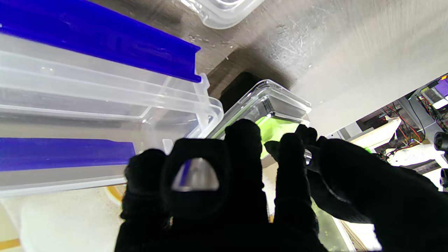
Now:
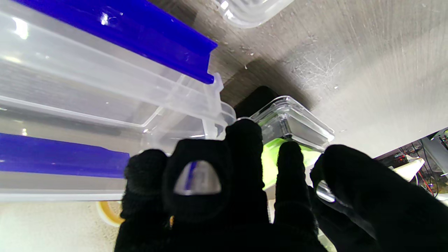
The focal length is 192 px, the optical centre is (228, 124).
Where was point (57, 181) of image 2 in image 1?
[77, 172]
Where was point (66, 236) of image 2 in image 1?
[82, 219]
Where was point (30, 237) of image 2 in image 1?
[50, 223]
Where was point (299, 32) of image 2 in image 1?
[271, 24]
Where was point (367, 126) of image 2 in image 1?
[342, 95]
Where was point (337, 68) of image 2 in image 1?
[308, 50]
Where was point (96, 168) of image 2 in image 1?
[107, 158]
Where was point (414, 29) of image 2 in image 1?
[374, 10]
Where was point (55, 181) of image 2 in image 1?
[75, 173]
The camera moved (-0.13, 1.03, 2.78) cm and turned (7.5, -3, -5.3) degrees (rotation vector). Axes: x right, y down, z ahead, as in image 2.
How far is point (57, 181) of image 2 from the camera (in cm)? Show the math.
Match in image 1: (77, 172)
Lens distortion: small
Without the rotation = (77, 172) rotated by (-7.5, 3, 5.3) degrees = (83, 183)
Parallax in x = 83 - 57 = 26 px
Pixels from centre = 83 - 228 = -145 px
Depth = (focal length * move right - pixels from centre * move ahead) / parallax = (192 * (-0.13) - (-145) * 2.78) / 26 = (-24.96 - (-403.1)) / 26 = 378.14 / 26 = 14.5 cm
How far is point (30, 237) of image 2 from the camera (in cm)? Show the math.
Match in image 1: (50, 223)
Lens distortion: too large to triangulate
Estimated depth: about 27.0 cm
